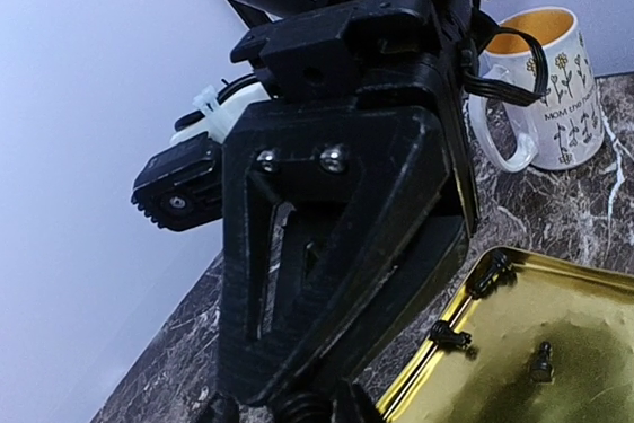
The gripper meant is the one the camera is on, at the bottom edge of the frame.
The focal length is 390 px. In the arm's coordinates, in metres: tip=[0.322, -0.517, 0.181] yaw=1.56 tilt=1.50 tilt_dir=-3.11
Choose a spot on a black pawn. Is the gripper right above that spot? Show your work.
Black pawn: pixel (540, 371)
Going straight down, the gripper lands at: (288, 402)
Gap right in the picture ≈ 0.077 m
Gap up in the picture ≈ 0.048 m
Picture right, in the arm's axes = (cos(yaw), sin(yaw)) = (cos(1.56), sin(1.56)) = (0.011, 1.000)
Picture up, in the arm's axes = (-sin(yaw), cos(yaw)) = (-1.000, 0.011)
Move = gap right * picture right + gap up * picture up = 0.077 * (0.011, 1.000) + 0.048 * (-1.000, 0.011) = (-0.047, 0.078) m
Goal = tip + move = (0.322, -0.517) + (-0.047, 0.078) = (0.275, -0.439) m
Length of the move = sqrt((-0.047)^2 + 0.078^2) = 0.091 m
Lined up (within 0.02 m)? 0.091 >= 0.02, so no
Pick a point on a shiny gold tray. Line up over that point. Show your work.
Shiny gold tray: pixel (460, 407)
Going straight down, the gripper lands at: (288, 402)
Gap right in the picture ≈ 0.023 m
Gap up in the picture ≈ 0.056 m
Picture right, in the arm's axes = (cos(yaw), sin(yaw)) = (cos(1.56), sin(1.56)) = (0.011, 1.000)
Picture up, in the arm's axes = (-sin(yaw), cos(yaw)) = (-1.000, 0.011)
Move = gap right * picture right + gap up * picture up = 0.023 * (0.011, 1.000) + 0.056 * (-1.000, 0.011) = (-0.056, 0.024) m
Goal = tip + move = (0.322, -0.517) + (-0.056, 0.024) = (0.266, -0.493) m
Length of the move = sqrt((-0.056)^2 + 0.024^2) = 0.061 m
Lined up before the move (within 0.02 m)? 0.061 >= 0.02, so no
